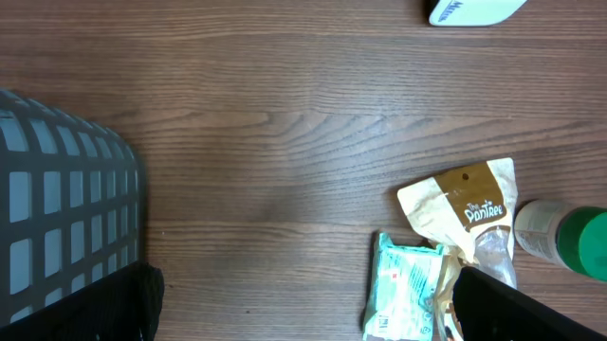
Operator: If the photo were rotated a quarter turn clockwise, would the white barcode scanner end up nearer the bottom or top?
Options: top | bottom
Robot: bottom
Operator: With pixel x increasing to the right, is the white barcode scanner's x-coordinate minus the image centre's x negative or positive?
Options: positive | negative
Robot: positive
